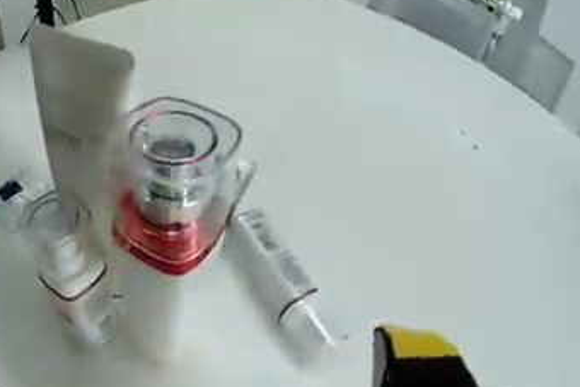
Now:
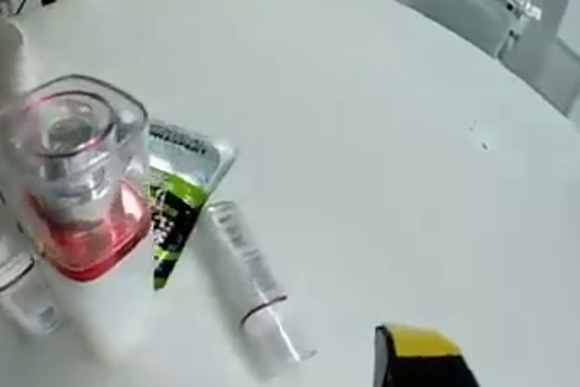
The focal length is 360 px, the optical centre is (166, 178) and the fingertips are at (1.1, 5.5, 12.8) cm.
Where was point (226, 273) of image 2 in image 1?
[260, 273]
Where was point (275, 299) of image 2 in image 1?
[306, 292]
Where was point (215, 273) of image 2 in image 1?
[250, 274]
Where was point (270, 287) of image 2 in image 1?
[301, 282]
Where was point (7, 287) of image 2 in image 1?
[81, 295]
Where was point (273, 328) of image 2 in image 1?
[307, 318]
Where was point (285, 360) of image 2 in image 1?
[320, 345]
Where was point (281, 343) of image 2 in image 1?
[315, 330]
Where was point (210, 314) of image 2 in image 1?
[248, 311]
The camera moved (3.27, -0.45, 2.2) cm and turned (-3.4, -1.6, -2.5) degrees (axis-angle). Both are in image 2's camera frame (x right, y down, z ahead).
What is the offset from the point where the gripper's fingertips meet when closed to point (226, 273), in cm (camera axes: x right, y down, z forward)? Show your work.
Same point in image 1: (260, 273)
Lens distortion: too large to triangulate
Depth ≈ 21.8 cm
Right of the camera ≈ 3.7 cm
Down from the camera ≈ 6.0 cm
From the fingertips = (right, down, depth) - fingertips = (3.7, 6.0, 21.8) - (1.1, 5.5, 12.8) = (2.6, 0.5, 9.0) cm
Between the fingers? no
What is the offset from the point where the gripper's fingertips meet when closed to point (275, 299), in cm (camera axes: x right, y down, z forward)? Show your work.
Same point in image 1: (306, 292)
Lens distortion: too large to triangulate
Depth ≈ 19.6 cm
Right of the camera ≈ 6.4 cm
Down from the camera ≈ 7.1 cm
From the fingertips = (right, down, depth) - fingertips = (6.4, 7.1, 19.6) - (1.1, 5.5, 12.8) = (5.3, 1.6, 6.8) cm
Between the fingers? no
